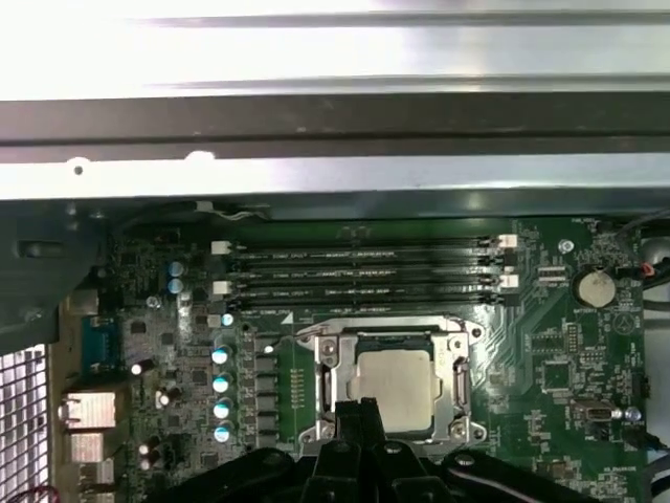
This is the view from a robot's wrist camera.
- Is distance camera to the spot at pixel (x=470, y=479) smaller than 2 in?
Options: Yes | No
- No
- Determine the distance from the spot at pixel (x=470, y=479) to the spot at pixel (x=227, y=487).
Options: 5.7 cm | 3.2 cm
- 5.7 cm
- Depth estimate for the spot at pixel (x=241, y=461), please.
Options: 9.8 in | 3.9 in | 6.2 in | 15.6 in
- 3.9 in
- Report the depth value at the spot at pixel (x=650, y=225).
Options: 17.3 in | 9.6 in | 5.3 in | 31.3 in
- 9.6 in
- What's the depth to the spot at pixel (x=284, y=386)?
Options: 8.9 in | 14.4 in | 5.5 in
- 8.9 in
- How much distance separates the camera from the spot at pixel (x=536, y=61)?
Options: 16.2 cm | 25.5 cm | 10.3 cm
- 25.5 cm
